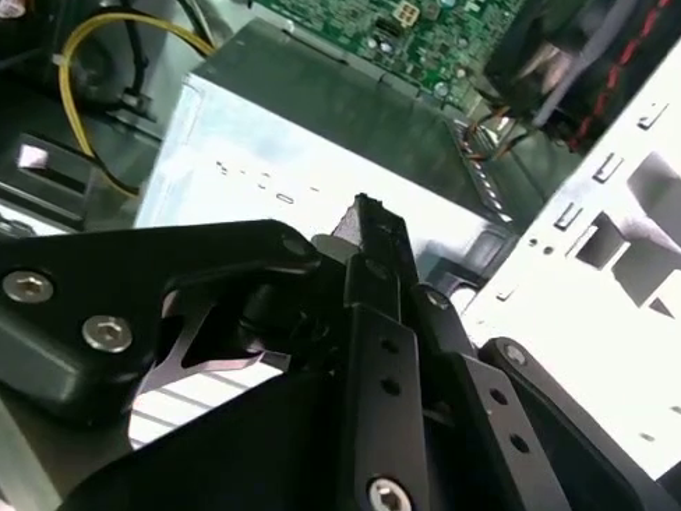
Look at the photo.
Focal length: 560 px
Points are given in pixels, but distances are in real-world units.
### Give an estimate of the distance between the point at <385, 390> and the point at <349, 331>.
1.3 centimeters

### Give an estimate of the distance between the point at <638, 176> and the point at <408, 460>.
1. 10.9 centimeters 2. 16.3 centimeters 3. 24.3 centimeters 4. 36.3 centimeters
4

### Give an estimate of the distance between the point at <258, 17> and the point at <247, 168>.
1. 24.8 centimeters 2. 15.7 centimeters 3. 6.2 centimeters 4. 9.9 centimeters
2

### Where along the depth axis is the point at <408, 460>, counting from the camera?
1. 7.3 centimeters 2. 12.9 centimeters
1

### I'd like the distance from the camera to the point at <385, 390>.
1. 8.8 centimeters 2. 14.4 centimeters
1

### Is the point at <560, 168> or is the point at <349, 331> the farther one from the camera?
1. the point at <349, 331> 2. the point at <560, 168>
2

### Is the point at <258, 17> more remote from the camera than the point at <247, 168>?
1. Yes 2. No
1

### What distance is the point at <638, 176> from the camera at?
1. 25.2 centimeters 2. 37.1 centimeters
2

